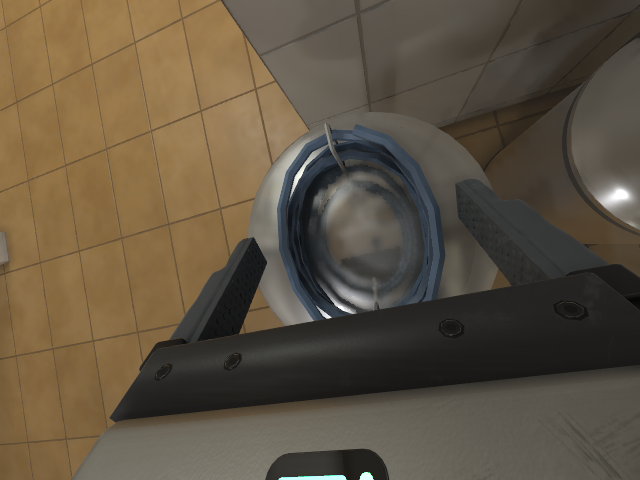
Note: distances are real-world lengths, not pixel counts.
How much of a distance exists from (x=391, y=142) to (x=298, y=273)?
0.09 m

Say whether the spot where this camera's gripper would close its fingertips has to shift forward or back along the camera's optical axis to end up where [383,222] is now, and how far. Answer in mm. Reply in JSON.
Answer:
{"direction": "forward", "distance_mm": 31}

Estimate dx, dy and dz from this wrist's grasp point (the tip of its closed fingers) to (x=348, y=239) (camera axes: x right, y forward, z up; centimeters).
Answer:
(0.3, 3.6, -0.7)

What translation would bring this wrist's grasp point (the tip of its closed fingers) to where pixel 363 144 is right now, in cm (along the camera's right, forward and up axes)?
(1.0, 1.9, 5.3)

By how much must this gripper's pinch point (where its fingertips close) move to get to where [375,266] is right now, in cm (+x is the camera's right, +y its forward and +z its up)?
(2.0, 3.1, -2.5)

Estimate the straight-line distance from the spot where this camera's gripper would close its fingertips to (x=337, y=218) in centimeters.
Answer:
3.9

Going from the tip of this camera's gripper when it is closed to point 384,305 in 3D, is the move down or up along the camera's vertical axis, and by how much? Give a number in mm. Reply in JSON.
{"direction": "down", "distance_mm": 51}

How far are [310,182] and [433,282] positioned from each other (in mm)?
102

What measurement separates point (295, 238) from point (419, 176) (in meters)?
0.08

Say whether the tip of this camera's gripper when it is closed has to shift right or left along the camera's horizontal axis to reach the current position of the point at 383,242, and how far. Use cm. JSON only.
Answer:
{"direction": "right", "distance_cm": 2.6}

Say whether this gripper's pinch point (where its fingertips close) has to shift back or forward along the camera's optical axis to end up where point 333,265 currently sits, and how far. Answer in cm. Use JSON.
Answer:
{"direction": "forward", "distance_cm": 3.8}

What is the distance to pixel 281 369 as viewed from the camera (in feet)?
0.20

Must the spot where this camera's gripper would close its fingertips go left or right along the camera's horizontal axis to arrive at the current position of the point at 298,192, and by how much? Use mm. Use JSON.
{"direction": "left", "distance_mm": 30}

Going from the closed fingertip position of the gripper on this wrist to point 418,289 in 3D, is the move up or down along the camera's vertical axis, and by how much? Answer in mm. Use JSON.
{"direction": "down", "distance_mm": 34}

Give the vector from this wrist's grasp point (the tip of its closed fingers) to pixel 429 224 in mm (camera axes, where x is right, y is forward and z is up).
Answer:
(41, -7, 1)

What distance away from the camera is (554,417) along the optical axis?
0.123 ft

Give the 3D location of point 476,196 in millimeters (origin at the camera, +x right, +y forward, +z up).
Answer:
(67, 117, 19)

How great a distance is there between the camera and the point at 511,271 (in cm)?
9.3

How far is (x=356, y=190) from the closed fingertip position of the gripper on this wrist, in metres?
0.04

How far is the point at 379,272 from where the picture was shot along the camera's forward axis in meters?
0.18
